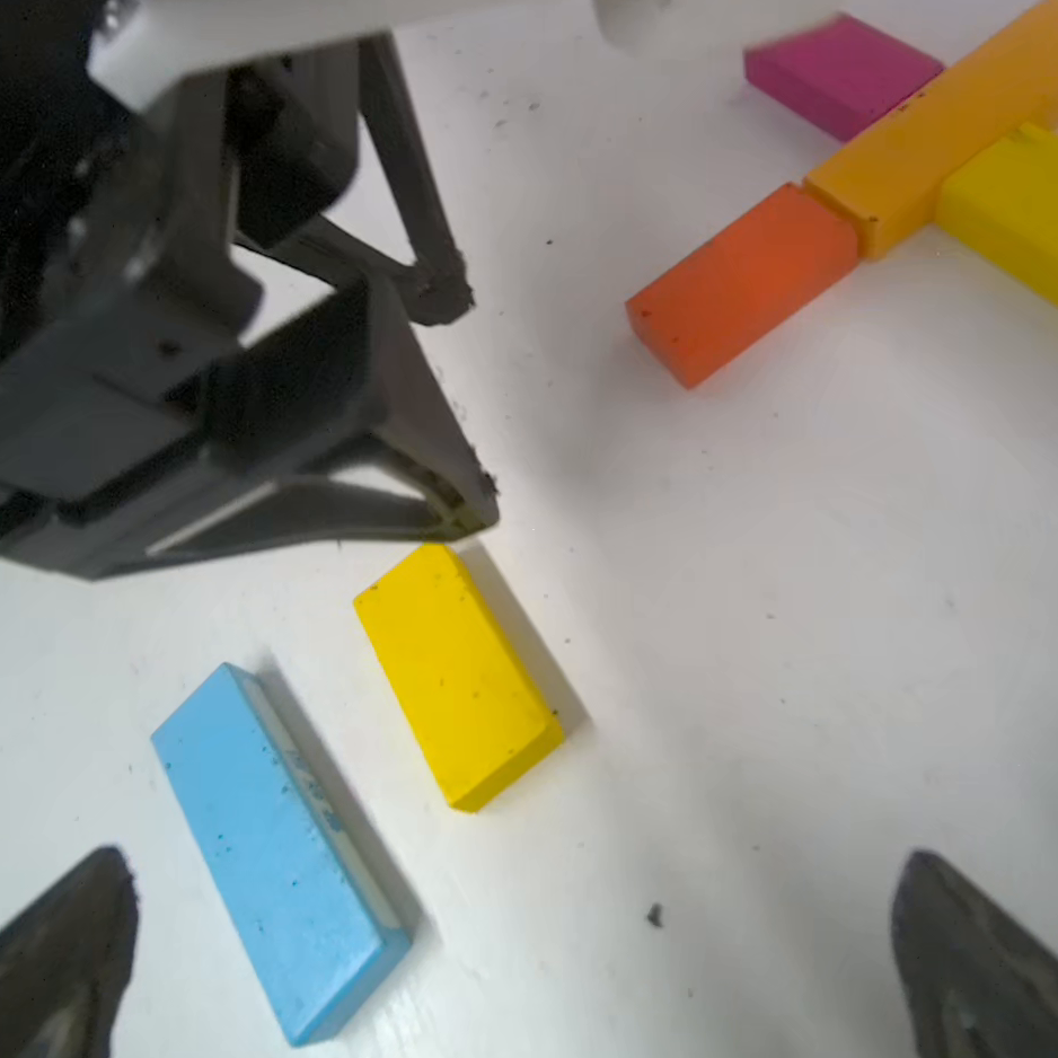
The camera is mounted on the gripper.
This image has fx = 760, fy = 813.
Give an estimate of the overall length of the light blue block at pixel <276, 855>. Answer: Roughly 86 mm.
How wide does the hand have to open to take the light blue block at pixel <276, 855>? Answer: Roughly 33 mm.
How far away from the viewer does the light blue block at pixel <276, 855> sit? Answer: Roughly 184 mm.
